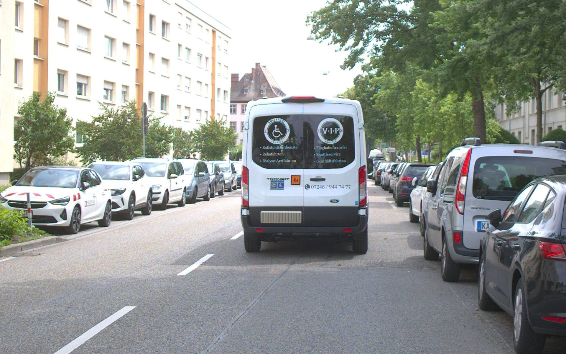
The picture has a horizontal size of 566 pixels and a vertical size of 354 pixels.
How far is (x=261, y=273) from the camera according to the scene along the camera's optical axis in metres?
13.4

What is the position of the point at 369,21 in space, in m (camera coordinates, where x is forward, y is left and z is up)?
(52.97, -4.64, 7.91)

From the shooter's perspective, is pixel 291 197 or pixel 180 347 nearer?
pixel 180 347

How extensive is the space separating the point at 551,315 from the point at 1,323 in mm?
5031

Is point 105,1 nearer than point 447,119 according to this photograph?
Yes

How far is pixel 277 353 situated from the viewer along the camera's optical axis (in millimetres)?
7724

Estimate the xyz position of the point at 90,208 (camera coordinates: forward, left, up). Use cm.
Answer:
(2217, 419, -76)

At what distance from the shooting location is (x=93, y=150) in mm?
53997

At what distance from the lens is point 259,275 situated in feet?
43.1

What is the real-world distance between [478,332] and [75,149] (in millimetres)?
39396

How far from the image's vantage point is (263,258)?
1540 centimetres

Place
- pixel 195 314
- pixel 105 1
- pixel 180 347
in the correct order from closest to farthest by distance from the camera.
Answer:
pixel 180 347, pixel 195 314, pixel 105 1

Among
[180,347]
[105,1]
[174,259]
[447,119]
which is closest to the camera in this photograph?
[180,347]

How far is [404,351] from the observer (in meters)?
7.91

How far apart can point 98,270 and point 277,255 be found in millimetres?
3088

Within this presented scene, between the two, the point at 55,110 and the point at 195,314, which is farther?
the point at 55,110

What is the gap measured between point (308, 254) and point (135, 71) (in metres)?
51.7

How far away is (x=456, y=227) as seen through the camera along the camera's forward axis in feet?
41.4

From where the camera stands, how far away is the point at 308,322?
9.22 meters

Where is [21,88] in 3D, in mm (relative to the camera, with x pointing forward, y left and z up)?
(41676, 10735, 3466)

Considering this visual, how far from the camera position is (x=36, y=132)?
45.0m

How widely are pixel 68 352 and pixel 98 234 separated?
14058 mm

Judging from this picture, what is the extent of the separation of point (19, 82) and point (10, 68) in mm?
1064
